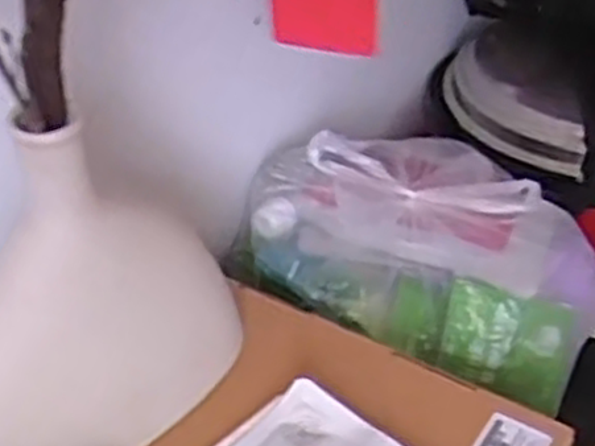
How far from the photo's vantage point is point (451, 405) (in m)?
0.48

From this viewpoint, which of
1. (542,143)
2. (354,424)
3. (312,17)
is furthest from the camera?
(542,143)

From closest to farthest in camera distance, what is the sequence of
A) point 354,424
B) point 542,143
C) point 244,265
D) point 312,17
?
1. point 312,17
2. point 354,424
3. point 244,265
4. point 542,143

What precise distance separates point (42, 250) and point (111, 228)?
0.107 feet

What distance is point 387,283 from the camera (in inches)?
22.61

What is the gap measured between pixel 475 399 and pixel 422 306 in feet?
0.32

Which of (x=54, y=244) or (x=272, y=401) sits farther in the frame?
(x=272, y=401)

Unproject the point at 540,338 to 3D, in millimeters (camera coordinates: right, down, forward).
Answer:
(143, 69, 559)

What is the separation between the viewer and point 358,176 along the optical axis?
0.60 metres

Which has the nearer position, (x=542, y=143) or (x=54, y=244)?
(x=54, y=244)

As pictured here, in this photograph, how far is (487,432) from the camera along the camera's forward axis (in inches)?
18.21

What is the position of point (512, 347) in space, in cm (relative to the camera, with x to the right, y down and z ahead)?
(12.4, 7.2, 54.7)

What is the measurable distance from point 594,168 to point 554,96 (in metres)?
0.06

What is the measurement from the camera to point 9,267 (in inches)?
14.91

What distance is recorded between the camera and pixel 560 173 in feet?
2.33

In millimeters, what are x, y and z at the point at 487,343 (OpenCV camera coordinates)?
(110, 70, 547)

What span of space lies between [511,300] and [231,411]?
175 mm

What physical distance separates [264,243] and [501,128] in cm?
24.7

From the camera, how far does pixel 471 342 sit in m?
0.55

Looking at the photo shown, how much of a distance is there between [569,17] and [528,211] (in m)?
0.20

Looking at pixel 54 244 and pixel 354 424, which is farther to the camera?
pixel 354 424

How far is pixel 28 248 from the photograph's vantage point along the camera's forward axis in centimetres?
37.9

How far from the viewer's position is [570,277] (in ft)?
1.87
